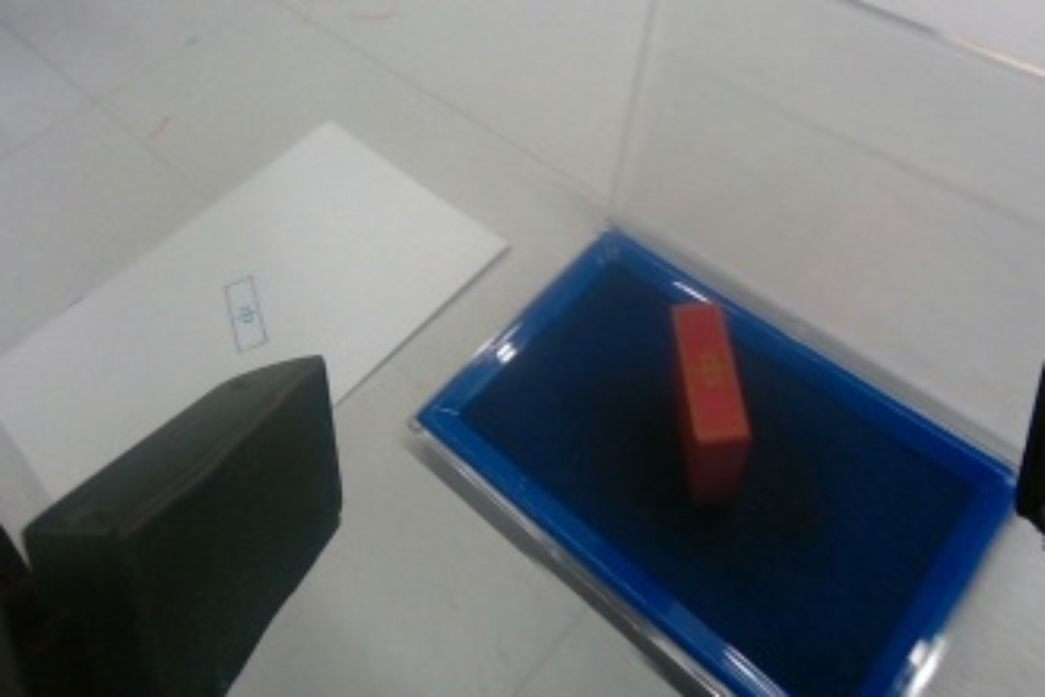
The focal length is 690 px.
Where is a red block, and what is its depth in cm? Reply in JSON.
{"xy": [710, 400], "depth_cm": 13.6}
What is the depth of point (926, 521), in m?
0.163
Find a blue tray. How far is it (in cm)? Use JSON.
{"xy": [489, 419], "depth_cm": 18.5}
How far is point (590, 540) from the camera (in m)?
0.166
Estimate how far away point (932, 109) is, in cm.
25.4
